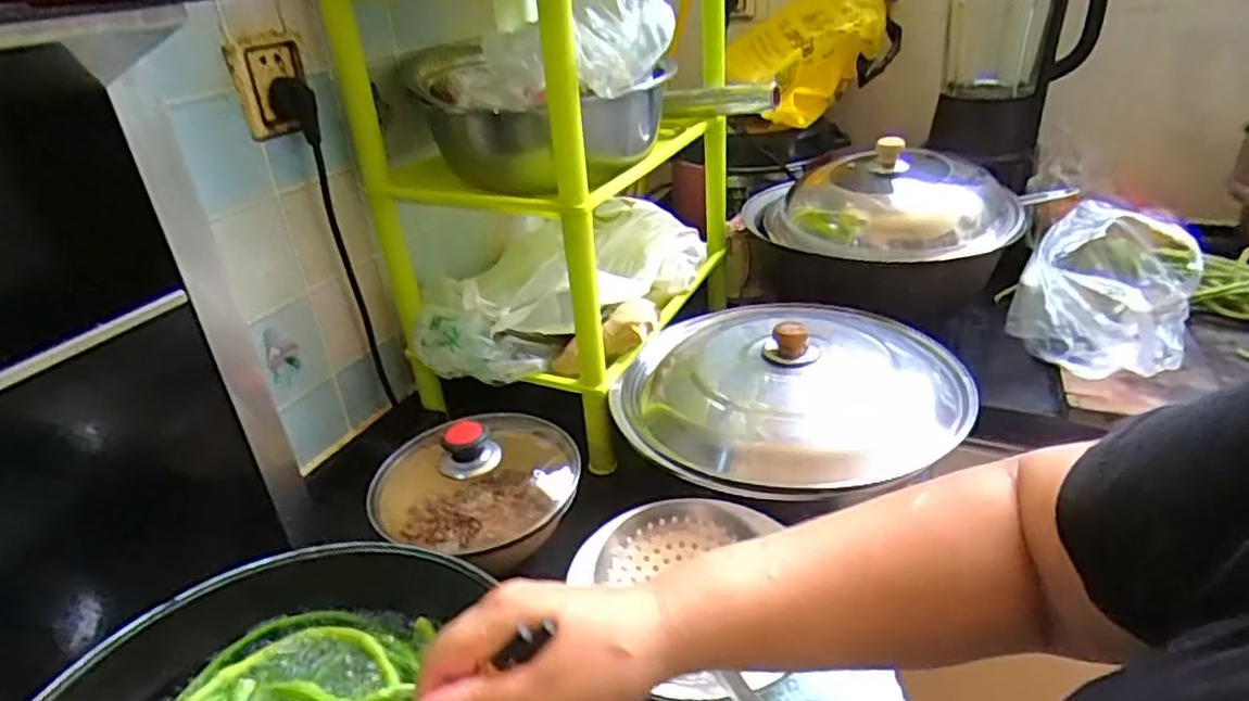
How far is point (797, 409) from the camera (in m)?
0.690
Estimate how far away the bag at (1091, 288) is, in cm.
88.9
